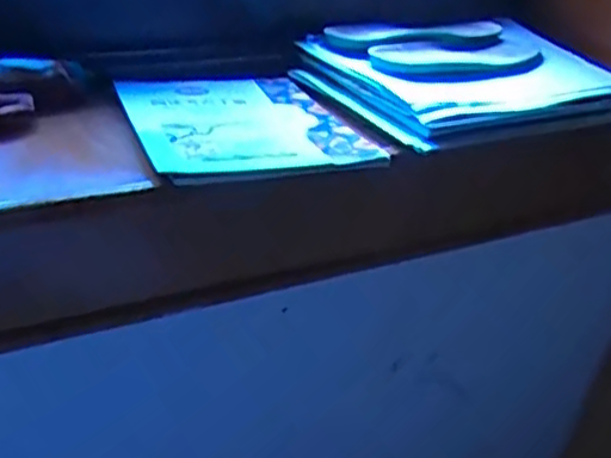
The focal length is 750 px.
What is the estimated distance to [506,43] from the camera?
827 mm

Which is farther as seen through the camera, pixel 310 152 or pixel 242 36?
pixel 242 36

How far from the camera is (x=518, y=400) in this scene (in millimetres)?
998

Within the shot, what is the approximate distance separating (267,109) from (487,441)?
0.585 metres

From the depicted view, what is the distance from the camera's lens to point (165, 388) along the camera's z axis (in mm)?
665

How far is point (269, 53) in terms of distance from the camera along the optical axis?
781mm

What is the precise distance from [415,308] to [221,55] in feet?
1.071

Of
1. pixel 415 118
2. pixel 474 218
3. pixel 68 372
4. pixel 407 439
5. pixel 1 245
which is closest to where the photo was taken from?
pixel 1 245

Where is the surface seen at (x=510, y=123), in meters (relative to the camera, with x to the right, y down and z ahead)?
(0.185, -0.096, 0.688)

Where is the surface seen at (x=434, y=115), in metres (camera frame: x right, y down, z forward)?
(0.113, -0.099, 0.660)

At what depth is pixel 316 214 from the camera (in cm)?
61.5

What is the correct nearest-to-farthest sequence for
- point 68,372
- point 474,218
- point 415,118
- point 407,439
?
point 68,372, point 415,118, point 474,218, point 407,439

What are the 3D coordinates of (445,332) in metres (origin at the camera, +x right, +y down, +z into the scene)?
(0.155, 0.115, 0.840)

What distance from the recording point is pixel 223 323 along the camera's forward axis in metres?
0.651

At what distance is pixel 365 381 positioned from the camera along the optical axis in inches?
32.35

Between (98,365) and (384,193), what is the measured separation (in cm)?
27.8

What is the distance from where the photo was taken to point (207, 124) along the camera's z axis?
0.636 meters

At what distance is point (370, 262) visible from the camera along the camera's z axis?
70.0 cm

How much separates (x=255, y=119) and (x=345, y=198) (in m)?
0.112

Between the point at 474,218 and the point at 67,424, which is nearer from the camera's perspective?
the point at 67,424

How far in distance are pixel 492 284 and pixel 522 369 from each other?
0.192 metres

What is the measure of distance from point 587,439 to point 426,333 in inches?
15.52

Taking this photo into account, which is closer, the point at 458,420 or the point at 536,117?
the point at 536,117
